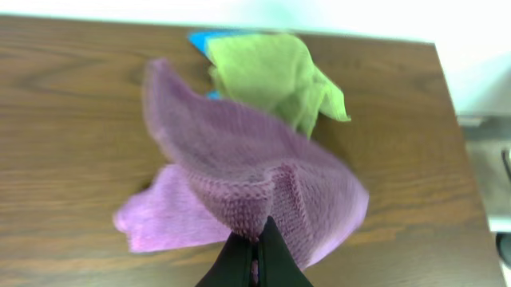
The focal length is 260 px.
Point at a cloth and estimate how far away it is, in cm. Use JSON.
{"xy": [267, 76], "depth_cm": 33.7}
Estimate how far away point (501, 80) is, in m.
0.71
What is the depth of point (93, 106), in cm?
35.0
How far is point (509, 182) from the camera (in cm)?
144.0
